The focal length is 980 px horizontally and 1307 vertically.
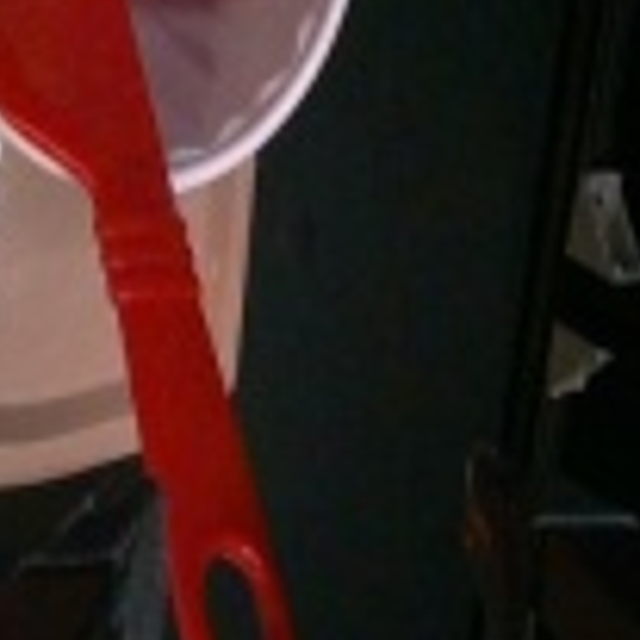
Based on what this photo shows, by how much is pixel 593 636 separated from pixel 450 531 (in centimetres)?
35.2

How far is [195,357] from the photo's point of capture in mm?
196

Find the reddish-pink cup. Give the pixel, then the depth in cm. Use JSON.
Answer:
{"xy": [214, 59], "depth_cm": 24.3}

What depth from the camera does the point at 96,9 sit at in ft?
0.709

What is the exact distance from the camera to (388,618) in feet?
1.477

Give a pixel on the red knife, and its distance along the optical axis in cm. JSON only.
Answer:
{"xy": [102, 133], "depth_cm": 20.7}

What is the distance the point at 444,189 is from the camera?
405mm

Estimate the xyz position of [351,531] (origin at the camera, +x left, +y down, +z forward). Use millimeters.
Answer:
(-13, 69, 424)

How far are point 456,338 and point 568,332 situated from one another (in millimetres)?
49

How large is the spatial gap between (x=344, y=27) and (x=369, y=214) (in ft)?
0.186

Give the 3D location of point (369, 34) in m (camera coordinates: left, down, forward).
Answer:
(-0.018, -0.079, 0.368)

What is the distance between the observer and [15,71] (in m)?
0.206

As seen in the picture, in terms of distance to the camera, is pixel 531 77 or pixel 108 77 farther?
pixel 531 77

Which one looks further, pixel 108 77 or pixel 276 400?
pixel 276 400

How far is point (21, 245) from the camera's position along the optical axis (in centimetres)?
31.4

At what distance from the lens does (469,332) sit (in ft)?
1.416

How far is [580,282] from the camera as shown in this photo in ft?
1.386

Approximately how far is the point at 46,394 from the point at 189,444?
0.157m

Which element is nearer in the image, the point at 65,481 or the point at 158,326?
the point at 158,326
